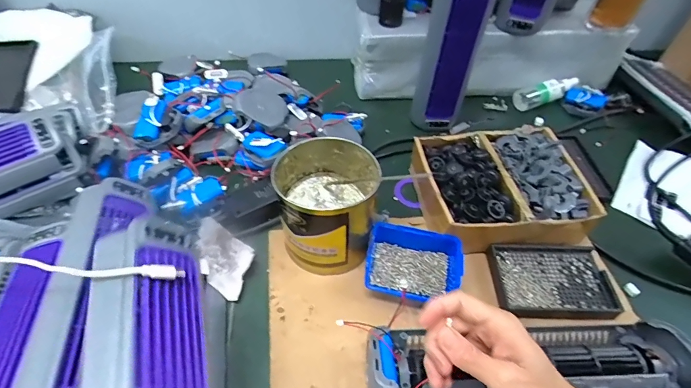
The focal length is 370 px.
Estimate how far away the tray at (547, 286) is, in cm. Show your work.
Opposite edges: (493, 281), (612, 285)
True size ≈ 15.0 cm
Size in pixels = √((612 − 493)² + (285 − 281)²) = 119 px
Distance = focal length × true size / size in pixels = 370 × 15.0 / 119 = 46.6 cm
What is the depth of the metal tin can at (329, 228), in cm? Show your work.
Opposite edges: (326, 136), (326, 275)
True size ≈ 17.4 cm
Size in pixels = 275 − 136 = 139 px
Distance = focal length × true size / size in pixels = 370 × 17.4 / 139 = 46.3 cm
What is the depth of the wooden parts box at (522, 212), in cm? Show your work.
Opposite edges: (417, 198), (588, 183)
True size ≈ 24.4 cm
Size in pixels = √((588 − 417)² + (198 − 183)²) = 172 px
Distance = focal length × true size / size in pixels = 370 × 24.4 / 172 = 52.5 cm
